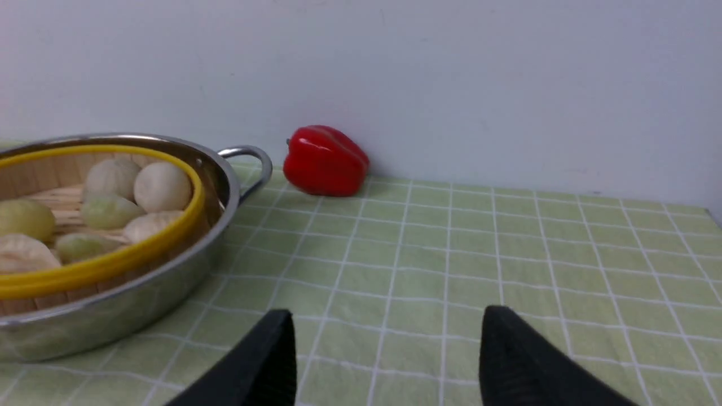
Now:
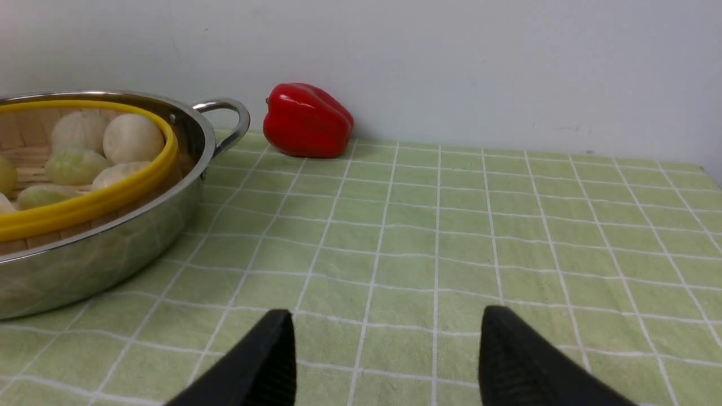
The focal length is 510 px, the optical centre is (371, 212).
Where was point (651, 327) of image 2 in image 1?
[649, 379]
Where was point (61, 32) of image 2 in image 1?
[93, 73]
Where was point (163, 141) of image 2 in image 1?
[191, 190]
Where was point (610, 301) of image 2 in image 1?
[611, 351]
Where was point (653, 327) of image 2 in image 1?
[651, 379]
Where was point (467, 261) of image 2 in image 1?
[474, 307]
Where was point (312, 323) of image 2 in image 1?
[326, 369]
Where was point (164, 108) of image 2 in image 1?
[191, 153]
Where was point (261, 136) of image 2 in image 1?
[281, 174]
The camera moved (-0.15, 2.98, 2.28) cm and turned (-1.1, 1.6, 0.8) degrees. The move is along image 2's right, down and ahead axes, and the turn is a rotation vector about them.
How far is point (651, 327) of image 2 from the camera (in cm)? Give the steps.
In image 1: (649, 379)
Lens distortion: small
Corrected for the turn = (649, 379) rotated by (1.1, -1.6, -0.8) degrees = (631, 362)
Shift in y = 362 - 327 = 35 px
Pixels from centre = 362 - 212 = 150 px
Depth = (focal length × move down - pixels from centre × move ahead) / shift = (510 × 2.98 - 150 × 2.28) / 35 = (1519.8 - 342) / 35 = 1177.8 / 35 = 33.7 cm
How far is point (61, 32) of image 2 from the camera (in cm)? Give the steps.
In image 1: (93, 73)
Lens distortion: small
Corrected for the turn = (93, 73) rotated by (1.1, -1.6, -0.8) degrees = (71, 64)
Shift in y = 64 - 32 = 32 px
Pixels from centre = 64 - 212 = -148 px
Depth = (focal length × move down - pixels from centre × move ahead) / shift = (510 × 2.98 - (-148) × 2.28) / 32 = (1519.8 - (-337.44)) / 32 = 1857.24 / 32 = 58.0 cm
